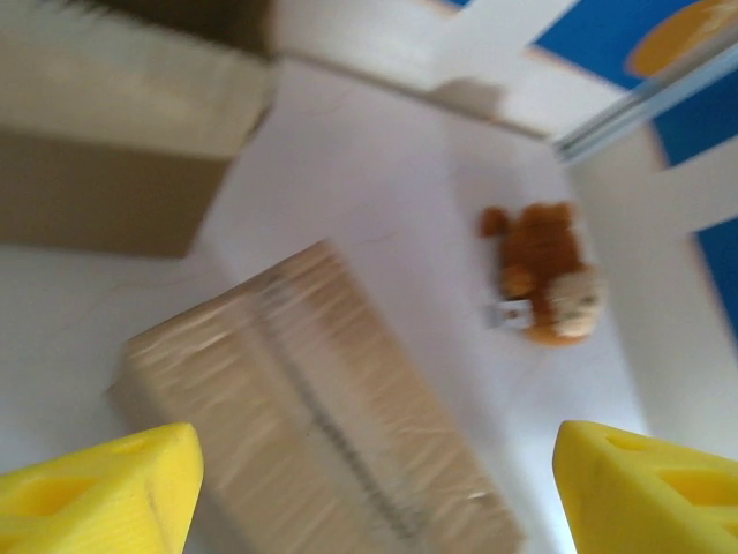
> Estimate the camera's range to the spot at (363, 106). (Unit: inches) Round it. Answer in JSON.
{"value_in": 23}
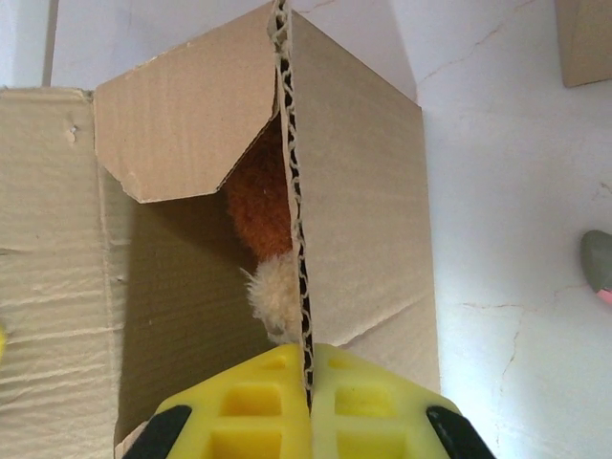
> Estimate the camera's range to the spot at (84, 219). (Unit: inches) Round it. Answer in JSON.
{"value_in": 8}
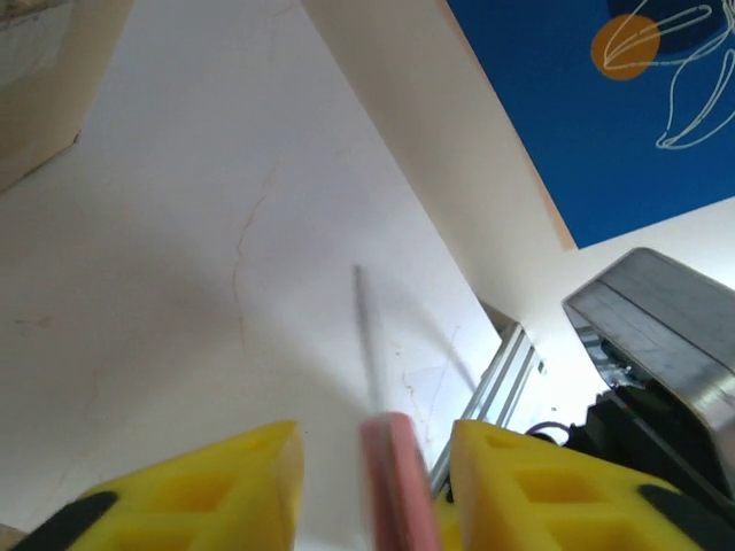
> Estimate the camera's range to the spot at (66, 173). (Unit: inches) Round it. Answer in JSON.
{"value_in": 12}
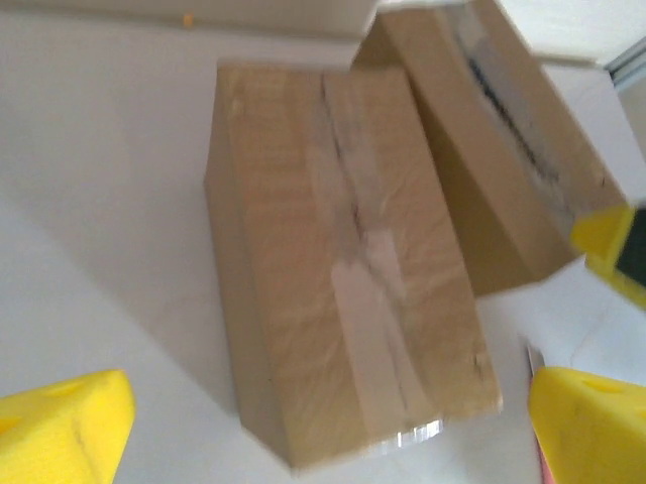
> Estimate the camera's range to the spot at (41, 433). (Unit: inches) Round it. Answer in JSON.
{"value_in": 3}
